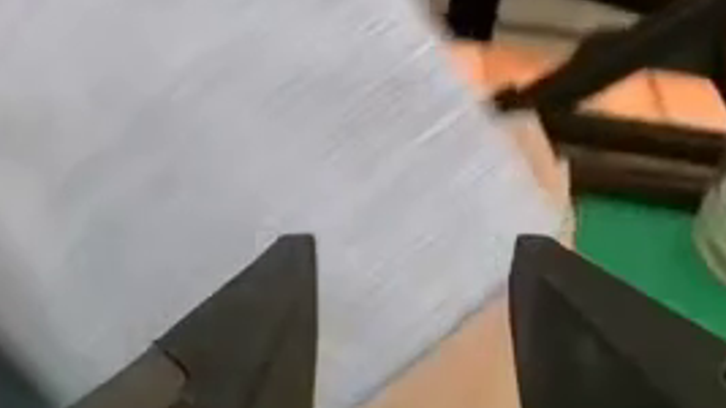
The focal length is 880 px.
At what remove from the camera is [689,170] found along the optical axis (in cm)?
57.2

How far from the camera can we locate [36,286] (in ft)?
0.876

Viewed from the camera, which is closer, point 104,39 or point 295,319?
point 295,319

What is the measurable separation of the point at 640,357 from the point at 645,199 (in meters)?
0.507

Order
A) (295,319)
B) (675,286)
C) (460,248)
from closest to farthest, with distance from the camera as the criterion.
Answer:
1. (295,319)
2. (460,248)
3. (675,286)

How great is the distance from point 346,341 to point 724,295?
337 mm

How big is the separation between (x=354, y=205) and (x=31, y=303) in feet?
0.349

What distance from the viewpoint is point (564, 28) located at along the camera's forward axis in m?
0.787

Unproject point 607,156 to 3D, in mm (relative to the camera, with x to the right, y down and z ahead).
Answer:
(155, -31, 570)

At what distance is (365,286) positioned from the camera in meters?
0.242

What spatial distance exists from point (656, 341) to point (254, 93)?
0.183 metres

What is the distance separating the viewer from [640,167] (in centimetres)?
56.4

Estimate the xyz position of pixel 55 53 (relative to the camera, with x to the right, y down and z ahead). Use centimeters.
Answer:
(-9.2, -4.5, 25.5)

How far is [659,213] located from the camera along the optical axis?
55.6 cm

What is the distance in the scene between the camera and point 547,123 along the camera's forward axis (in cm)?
56.8

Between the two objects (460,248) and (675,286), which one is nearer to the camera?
(460,248)

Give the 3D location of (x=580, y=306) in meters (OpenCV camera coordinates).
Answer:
(0.020, 0.009, 0.085)

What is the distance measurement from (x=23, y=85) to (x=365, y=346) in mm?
128

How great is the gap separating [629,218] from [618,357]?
490 mm

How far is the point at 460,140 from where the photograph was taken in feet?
0.801

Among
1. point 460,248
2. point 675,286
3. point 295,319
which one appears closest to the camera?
point 295,319

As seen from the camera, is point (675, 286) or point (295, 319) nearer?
point (295, 319)

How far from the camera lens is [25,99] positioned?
259 mm
